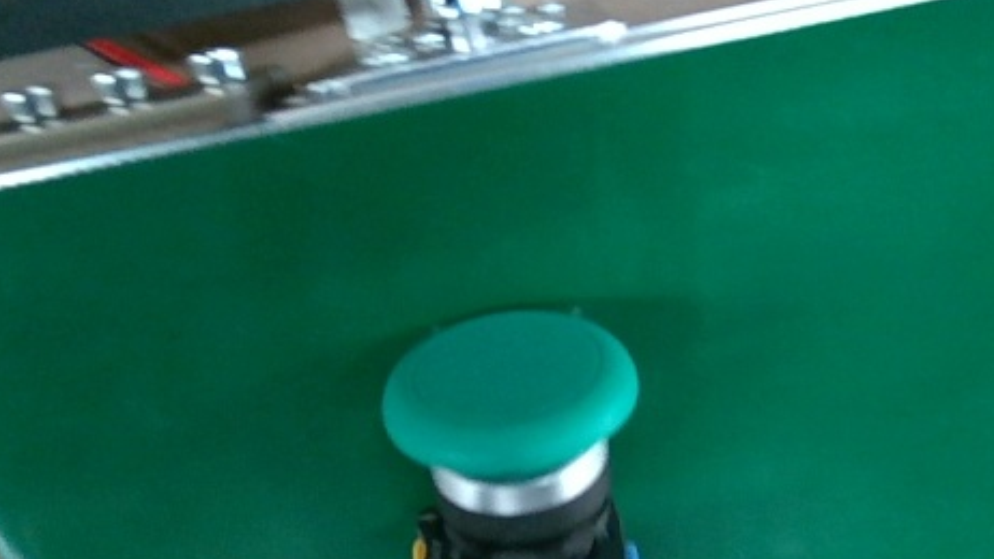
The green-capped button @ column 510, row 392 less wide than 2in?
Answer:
Yes
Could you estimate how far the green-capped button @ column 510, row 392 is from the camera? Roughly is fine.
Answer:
5in
